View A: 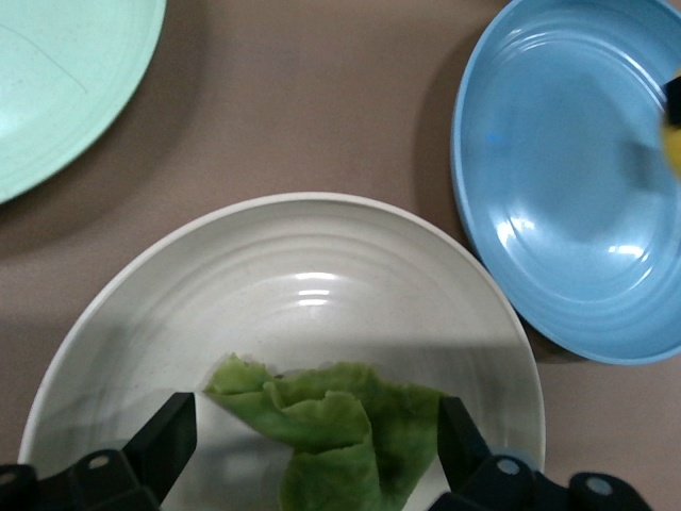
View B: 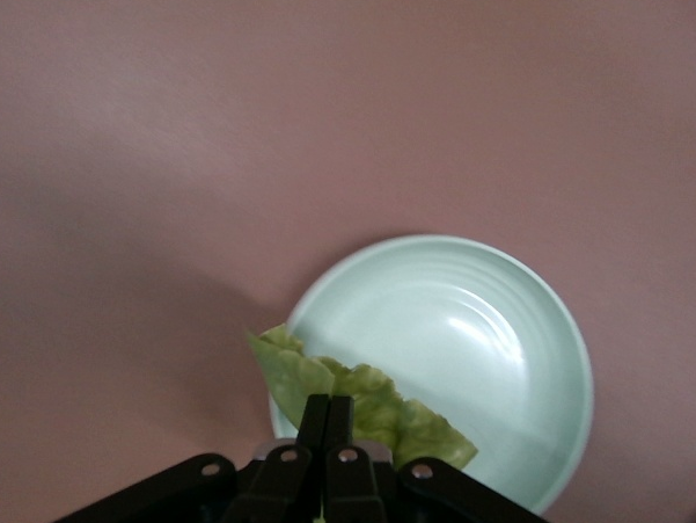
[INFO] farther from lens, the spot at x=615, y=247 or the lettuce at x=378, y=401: spot at x=615, y=247
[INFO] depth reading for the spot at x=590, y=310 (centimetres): 30.0
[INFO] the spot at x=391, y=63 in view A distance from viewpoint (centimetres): 20.1
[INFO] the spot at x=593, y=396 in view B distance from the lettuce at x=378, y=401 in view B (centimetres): 21.2
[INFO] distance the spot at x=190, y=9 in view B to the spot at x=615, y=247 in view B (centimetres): 32.8
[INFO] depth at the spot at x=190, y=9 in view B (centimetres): 30.1
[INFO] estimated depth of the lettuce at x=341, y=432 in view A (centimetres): 14.2
